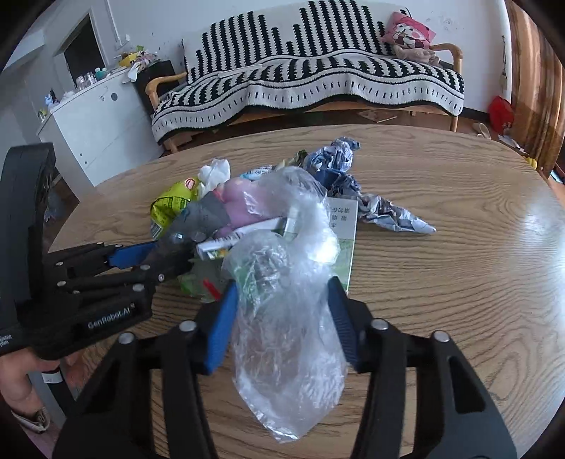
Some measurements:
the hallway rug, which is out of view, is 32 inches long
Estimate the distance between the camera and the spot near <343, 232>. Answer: 154 mm
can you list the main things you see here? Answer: wooden table, pile of wrappers, bench with a throw, cabinet, curtain, black gripper
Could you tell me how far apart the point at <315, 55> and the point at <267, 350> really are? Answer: 1431 mm
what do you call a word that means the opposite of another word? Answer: an antonym
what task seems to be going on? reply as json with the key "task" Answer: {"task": "picking up crumpled wrappers from a table"}
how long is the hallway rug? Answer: the hallway rug is 32 inches long.
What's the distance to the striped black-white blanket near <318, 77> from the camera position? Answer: 721 mm
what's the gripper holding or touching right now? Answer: a crumpled clear plastic bag or wrapper
